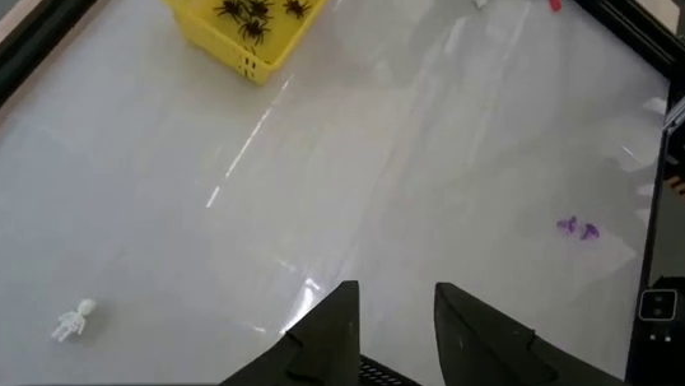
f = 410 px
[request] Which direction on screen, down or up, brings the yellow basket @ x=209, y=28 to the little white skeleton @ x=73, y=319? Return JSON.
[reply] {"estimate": "down"}
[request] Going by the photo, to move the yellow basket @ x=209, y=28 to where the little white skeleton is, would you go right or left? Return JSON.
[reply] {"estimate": "left"}
